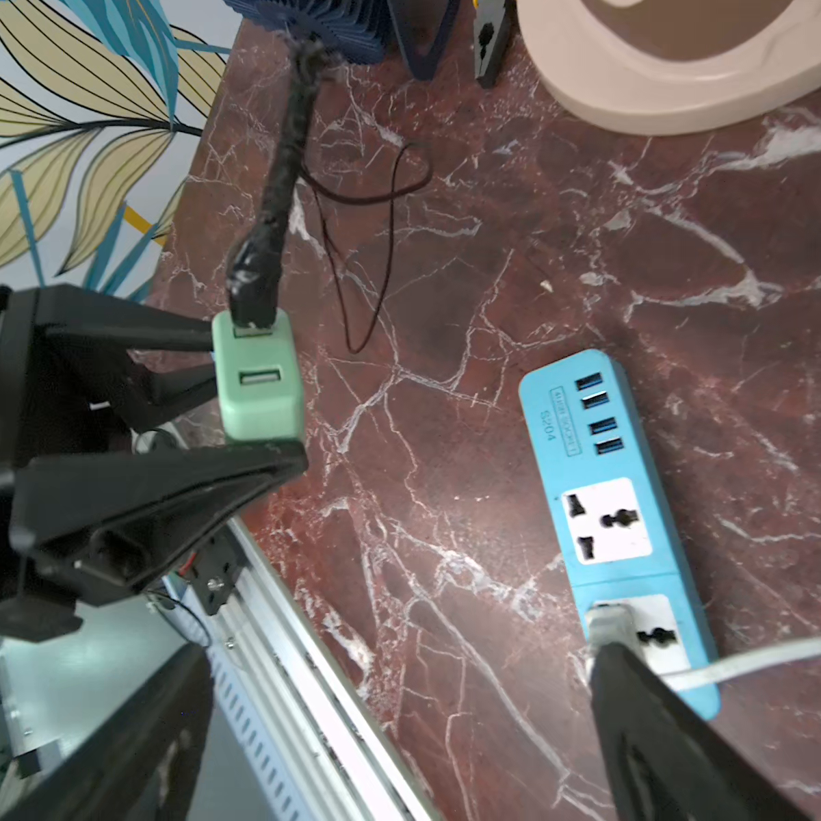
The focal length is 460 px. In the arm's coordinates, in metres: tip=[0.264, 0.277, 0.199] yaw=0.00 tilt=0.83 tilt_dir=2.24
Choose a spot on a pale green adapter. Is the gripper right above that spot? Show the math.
Pale green adapter: pixel (257, 371)
Spot straight below the gripper: (587, 560)
Offset right in the image ~ -0.061 m
Offset up in the image ~ 0.067 m
Image right, in the arm's axes = (cos(yaw), sin(yaw)) = (cos(0.00), sin(0.00)) = (1.000, 0.000)
Image up, in the arm's axes = (-sin(yaw), cos(yaw)) = (0.000, 1.000)
Move = offset right * image right + offset up * image up = -0.061 * (1.000, 0.000) + 0.067 * (0.000, 1.000) = (-0.061, 0.067) m
Target = tip + move = (0.264, 0.277) + (-0.061, 0.067) = (0.203, 0.344) m
Length of the move = sqrt((-0.061)**2 + 0.067**2) = 0.091 m
Lined up (within 0.02 m)? 0.091 >= 0.02, so no
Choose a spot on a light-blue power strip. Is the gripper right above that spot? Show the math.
Light-blue power strip: pixel (618, 537)
Spot straight below the gripper: (587, 560)
Offset right in the image ~ 0.015 m
Offset up in the image ~ 0.011 m
Image right, in the arm's axes = (cos(yaw), sin(yaw)) = (cos(0.00), sin(0.00)) = (1.000, 0.000)
Image up, in the arm's axes = (-sin(yaw), cos(yaw)) = (0.000, 1.000)
Move = offset right * image right + offset up * image up = 0.015 * (1.000, 0.000) + 0.011 * (0.000, 1.000) = (0.015, 0.011) m
Target = tip + move = (0.264, 0.277) + (0.015, 0.011) = (0.279, 0.288) m
Length of the move = sqrt(0.015**2 + 0.011**2) = 0.019 m
Lined up (within 0.02 m)? 0.019 < 0.02, so yes
